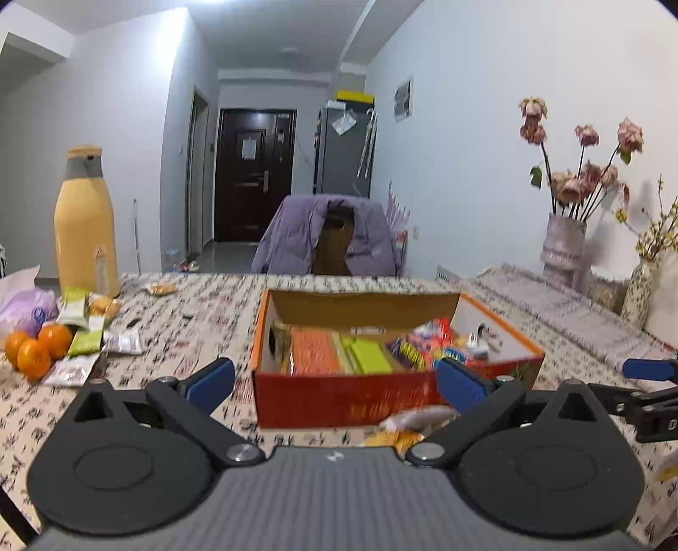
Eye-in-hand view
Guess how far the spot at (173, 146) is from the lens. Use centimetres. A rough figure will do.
around 252 centimetres
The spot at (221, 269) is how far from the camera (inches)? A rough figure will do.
around 130 inches
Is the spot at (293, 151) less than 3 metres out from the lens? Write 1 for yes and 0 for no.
0
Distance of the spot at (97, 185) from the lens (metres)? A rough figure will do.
around 0.46 metres
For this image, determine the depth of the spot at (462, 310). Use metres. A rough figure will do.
around 0.50 metres
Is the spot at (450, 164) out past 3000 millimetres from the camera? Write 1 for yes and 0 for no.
0
